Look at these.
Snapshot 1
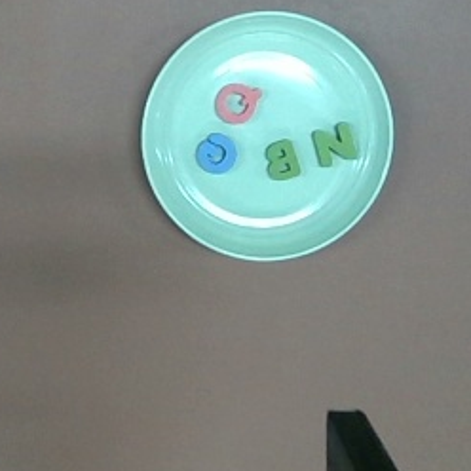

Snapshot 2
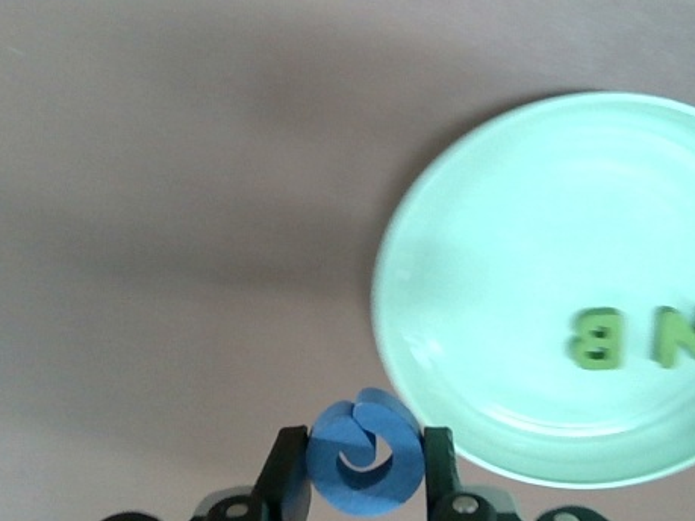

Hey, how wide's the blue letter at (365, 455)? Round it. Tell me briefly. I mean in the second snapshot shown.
The width across the blue letter at (365, 455) works out to 3 centimeters.
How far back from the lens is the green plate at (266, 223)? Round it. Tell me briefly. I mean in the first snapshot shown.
In camera coordinates, the green plate at (266, 223) has a depth of 61 centimeters.
